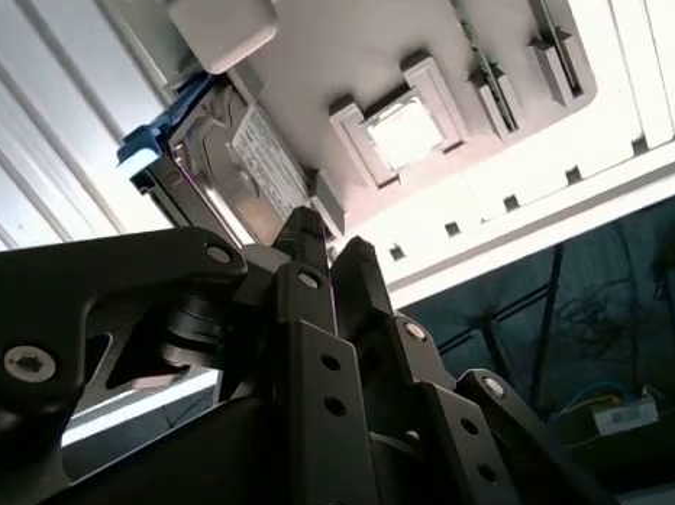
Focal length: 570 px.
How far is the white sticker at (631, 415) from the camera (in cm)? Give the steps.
Physical span ≈ 15.7 cm
Opposite edges: (597, 424), (656, 409)
Span in pixels = √((656 − 597)² + (424 − 409)²) = 61 px
Distance from the camera = focal length × physical span ÷ span in pixels = 570 × 15.7 ÷ 61 = 146.7 cm
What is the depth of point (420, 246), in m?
0.393
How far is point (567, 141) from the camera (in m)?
0.349
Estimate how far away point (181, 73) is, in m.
0.308
